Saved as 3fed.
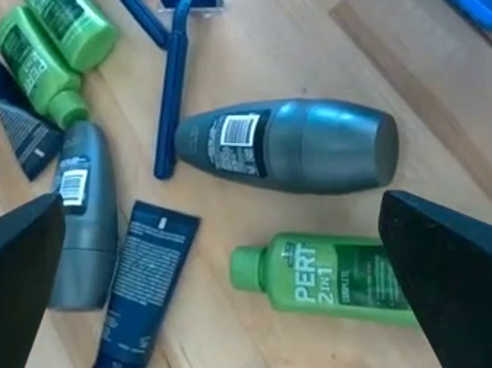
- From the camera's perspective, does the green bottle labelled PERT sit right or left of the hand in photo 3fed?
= left
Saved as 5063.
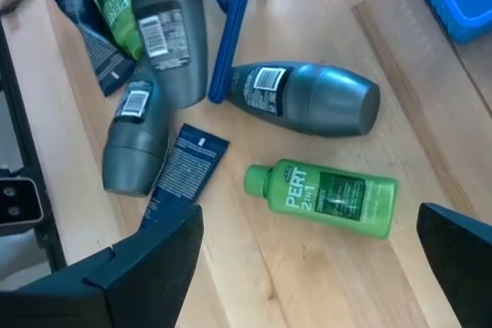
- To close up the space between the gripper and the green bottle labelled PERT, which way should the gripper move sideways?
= right
